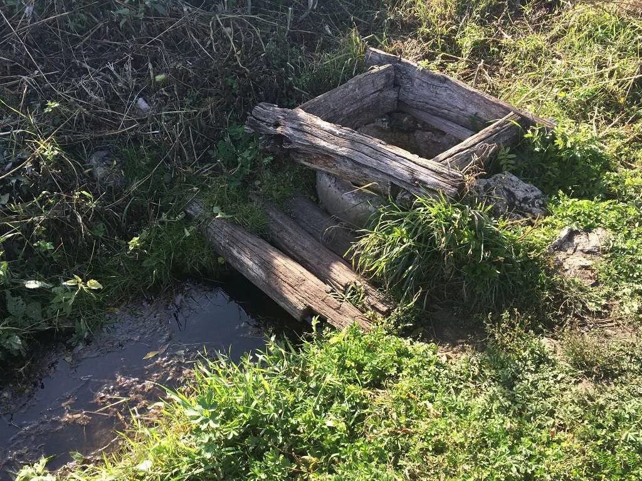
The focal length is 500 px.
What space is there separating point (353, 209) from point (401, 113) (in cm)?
156

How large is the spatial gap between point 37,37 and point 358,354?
465cm

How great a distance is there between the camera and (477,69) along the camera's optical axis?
5.85 m

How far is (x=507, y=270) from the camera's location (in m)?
4.05

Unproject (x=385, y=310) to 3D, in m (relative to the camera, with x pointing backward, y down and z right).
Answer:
(-4.00, 0.56, 0.51)

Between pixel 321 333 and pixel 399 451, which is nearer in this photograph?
pixel 399 451

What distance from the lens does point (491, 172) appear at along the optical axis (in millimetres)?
4820

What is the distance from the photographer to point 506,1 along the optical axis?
6.24 m

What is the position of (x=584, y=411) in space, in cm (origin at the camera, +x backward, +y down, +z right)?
(-323, 110, 170)

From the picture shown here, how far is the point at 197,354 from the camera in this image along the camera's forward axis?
4215 mm

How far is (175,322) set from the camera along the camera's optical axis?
4.48 meters

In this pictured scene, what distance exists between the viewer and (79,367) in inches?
164

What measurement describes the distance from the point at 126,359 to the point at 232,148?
2247mm

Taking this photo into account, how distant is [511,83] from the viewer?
18.7 ft

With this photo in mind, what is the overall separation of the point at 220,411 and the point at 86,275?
2.09 m

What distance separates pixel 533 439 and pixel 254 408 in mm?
1761

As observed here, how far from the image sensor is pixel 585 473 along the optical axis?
9.68 feet

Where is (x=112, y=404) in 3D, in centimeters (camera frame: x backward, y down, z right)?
(-389, 128, -162)

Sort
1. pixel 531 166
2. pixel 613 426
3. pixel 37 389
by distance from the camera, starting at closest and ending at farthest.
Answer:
pixel 613 426 → pixel 37 389 → pixel 531 166

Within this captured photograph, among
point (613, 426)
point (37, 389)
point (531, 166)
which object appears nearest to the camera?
point (613, 426)

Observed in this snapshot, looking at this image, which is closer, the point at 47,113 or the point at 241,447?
the point at 241,447

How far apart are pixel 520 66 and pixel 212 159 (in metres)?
3.69

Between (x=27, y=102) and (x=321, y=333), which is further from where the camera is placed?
(x=27, y=102)
